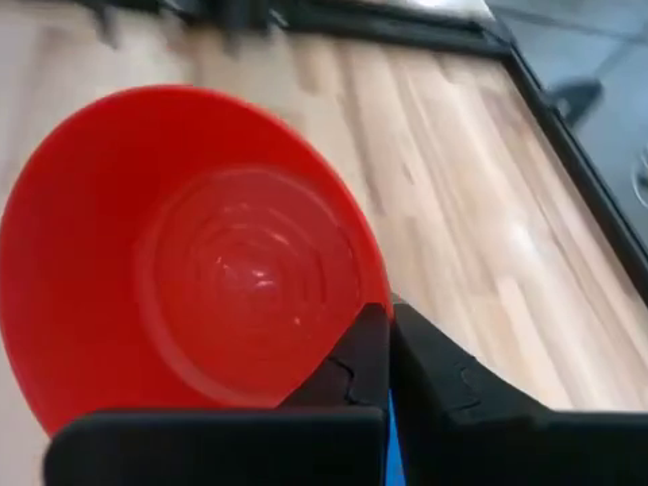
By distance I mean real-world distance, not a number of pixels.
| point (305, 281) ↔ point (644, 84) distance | 3576 mm. |
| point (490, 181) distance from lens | 455 mm. |
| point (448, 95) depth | 533 mm. |
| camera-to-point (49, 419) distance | 130 mm. |
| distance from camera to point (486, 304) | 361 mm. |
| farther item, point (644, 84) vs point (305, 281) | Point (644, 84). |
